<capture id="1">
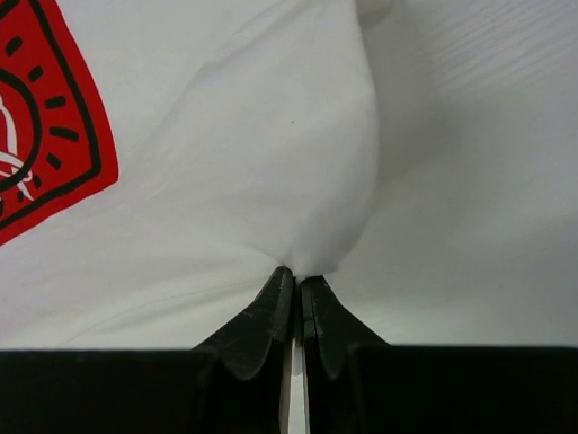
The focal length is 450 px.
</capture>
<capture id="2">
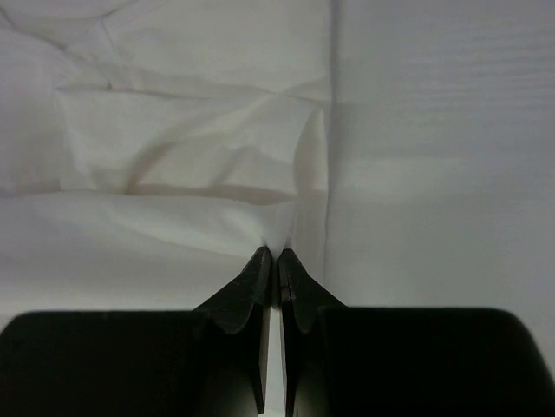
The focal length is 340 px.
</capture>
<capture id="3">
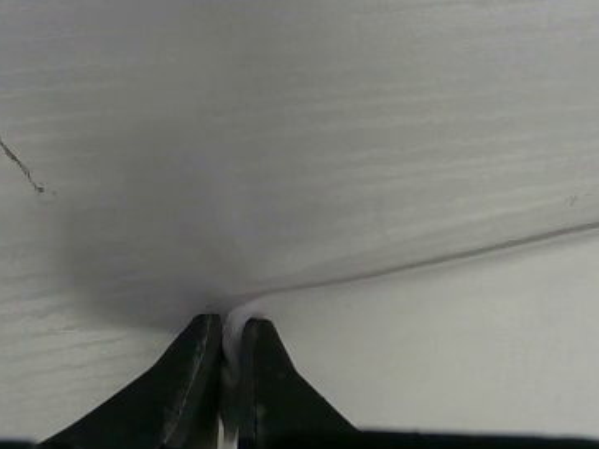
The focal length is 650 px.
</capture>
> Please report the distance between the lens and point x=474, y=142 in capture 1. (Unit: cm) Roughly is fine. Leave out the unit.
20
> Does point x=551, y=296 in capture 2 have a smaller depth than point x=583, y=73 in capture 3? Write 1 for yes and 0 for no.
0
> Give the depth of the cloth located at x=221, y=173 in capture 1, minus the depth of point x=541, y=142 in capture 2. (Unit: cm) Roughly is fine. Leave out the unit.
8
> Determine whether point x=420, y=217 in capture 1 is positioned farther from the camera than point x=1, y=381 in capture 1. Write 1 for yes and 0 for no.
1
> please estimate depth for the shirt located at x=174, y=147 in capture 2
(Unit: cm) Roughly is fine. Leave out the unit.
20
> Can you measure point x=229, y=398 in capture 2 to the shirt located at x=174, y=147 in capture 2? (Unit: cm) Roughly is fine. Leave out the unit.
17
